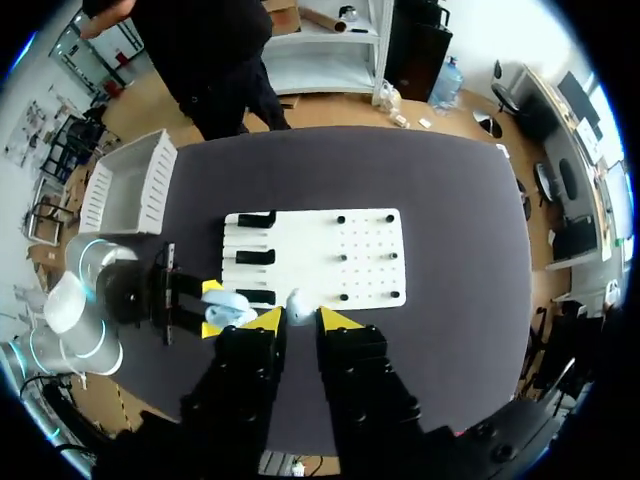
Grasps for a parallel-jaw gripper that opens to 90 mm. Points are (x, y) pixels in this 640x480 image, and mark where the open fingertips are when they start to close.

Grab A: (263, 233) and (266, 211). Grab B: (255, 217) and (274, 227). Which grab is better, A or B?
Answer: A

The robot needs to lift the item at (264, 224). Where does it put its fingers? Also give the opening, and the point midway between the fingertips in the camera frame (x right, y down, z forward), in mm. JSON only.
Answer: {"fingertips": [[259, 235], [260, 210]], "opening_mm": 42, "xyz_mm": [-77, -17, 338]}

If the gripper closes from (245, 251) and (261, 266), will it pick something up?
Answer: No

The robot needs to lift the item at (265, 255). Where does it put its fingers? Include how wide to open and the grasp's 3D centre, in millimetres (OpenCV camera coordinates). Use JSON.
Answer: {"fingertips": [[259, 245], [259, 271]], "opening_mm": 41, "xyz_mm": [-76, 40, 325]}

